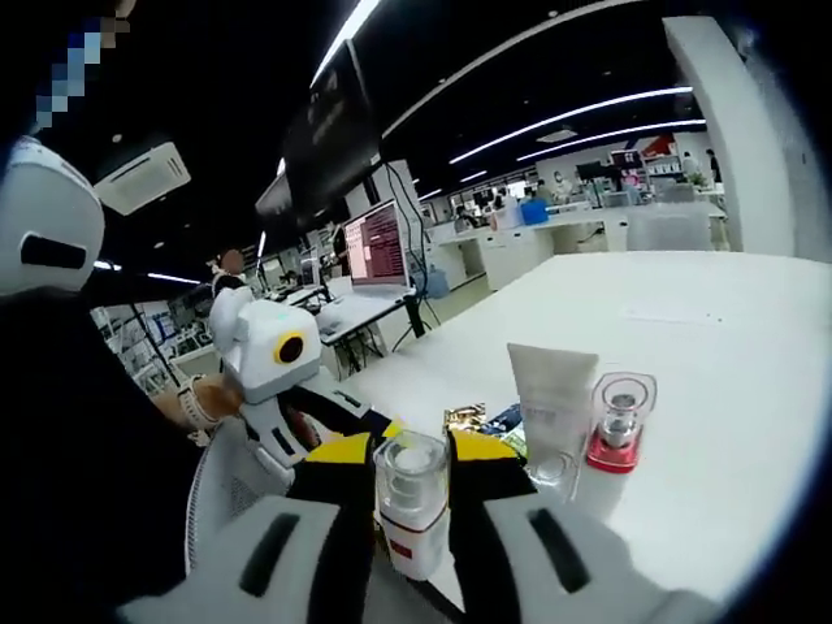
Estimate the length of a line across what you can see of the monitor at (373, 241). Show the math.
Real span ≈ 21.0 cm
Endpoints: (369, 212), (380, 284)
Apparent span = √((380 - 369)² + (284 - 212)²) = 73 px
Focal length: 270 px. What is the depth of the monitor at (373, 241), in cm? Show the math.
Depth = focal length · real span / apparent span = 270 · 21.0 / 73 = 77.7 cm
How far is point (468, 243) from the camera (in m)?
3.758
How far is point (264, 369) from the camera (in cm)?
17.1
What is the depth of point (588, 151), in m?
3.905
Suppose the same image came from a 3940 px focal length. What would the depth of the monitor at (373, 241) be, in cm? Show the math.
Depth = focal length · real span / apparent span = 3940 · 21.0 / 73 = 1133.4 cm
